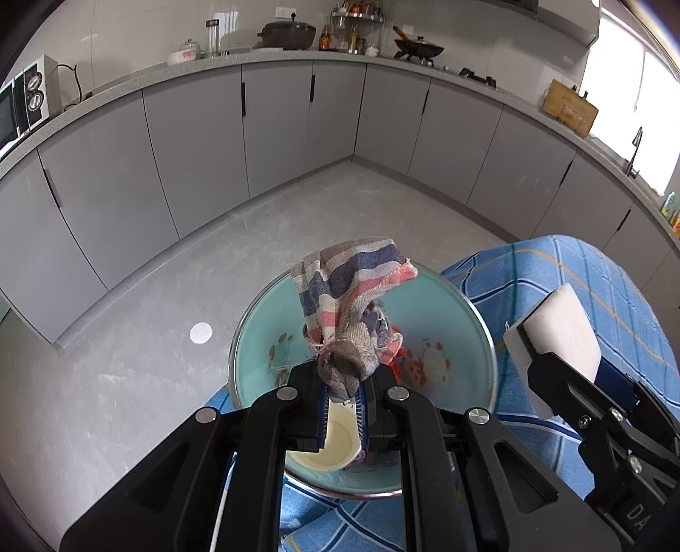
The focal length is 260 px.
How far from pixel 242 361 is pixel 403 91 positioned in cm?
154.8

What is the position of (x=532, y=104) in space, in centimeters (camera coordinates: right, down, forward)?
(125.3, -114.3, 106.1)

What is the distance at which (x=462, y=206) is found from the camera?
1.396 m

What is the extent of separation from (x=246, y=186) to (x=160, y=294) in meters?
0.622

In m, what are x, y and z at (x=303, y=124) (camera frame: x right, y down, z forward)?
(-0.185, -0.784, 1.145)

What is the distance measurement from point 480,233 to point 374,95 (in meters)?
1.038

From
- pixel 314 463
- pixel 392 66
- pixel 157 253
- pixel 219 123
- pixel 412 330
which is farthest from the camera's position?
pixel 392 66

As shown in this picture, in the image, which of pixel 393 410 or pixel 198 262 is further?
pixel 198 262

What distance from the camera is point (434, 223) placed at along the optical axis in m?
1.365

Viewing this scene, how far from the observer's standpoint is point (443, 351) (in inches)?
10.73

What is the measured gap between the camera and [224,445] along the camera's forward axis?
2.46 inches

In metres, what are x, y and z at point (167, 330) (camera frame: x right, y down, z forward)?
(-0.623, 0.183, 0.789)

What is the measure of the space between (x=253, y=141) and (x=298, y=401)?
1.172 m

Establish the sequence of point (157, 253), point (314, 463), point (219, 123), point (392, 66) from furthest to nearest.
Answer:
point (392, 66) > point (157, 253) > point (219, 123) > point (314, 463)

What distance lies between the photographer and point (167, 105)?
576 millimetres

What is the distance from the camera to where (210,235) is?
1.111 m

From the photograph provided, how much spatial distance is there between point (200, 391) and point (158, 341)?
0.263 m

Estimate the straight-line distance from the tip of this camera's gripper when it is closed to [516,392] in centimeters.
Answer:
17.0

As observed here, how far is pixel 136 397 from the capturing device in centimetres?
61.1

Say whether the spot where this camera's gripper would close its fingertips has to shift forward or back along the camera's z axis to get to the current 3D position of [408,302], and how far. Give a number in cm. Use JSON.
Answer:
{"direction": "forward", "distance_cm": 15.7}

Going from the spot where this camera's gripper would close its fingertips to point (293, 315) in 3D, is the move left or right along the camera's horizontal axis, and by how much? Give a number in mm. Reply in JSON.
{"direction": "left", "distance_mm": 49}

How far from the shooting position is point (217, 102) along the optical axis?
72.5 cm

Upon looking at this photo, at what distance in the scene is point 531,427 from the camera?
0.471 ft

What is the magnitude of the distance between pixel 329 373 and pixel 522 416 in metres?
0.188

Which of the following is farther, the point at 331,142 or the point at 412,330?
the point at 331,142

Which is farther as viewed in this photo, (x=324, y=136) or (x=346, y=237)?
(x=324, y=136)

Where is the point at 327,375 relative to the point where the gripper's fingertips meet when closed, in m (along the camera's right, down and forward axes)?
(-0.004, -0.003, -0.047)
